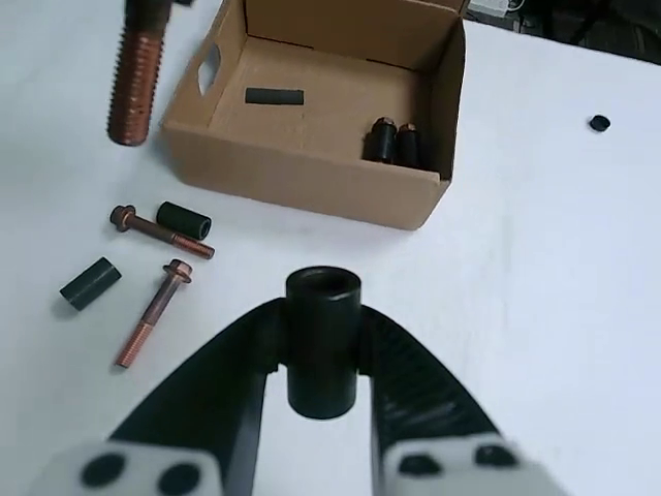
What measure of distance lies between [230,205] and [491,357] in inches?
8.49

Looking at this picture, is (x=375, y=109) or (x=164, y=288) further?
(x=375, y=109)

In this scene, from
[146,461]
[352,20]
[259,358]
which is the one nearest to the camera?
[146,461]

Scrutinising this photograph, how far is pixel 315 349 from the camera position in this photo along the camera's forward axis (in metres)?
0.121

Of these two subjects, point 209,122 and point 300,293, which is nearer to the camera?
point 300,293

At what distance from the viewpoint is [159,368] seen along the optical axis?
291 millimetres

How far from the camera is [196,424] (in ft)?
0.279

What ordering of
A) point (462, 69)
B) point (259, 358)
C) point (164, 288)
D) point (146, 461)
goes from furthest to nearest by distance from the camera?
point (462, 69) → point (164, 288) → point (259, 358) → point (146, 461)

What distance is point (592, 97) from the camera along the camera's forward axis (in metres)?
0.448

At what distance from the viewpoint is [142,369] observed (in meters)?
0.290

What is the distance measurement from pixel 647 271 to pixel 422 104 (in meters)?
0.225

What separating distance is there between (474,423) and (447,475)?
0.054 ft

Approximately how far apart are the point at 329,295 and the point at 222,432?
44 millimetres

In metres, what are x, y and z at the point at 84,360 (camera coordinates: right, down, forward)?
(-0.159, 0.069, 0.290)

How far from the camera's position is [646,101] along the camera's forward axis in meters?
0.453

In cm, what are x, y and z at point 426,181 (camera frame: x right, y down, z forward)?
(5.5, -4.3, 30.1)

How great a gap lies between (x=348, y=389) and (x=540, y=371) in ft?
0.739

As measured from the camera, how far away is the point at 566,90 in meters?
0.448

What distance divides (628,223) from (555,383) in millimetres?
159

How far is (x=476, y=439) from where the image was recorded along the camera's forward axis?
0.083 metres

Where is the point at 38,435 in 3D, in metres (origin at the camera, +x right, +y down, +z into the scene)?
(-0.174, 0.108, 0.268)

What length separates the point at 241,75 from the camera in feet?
1.355

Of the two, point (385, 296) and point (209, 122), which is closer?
point (385, 296)
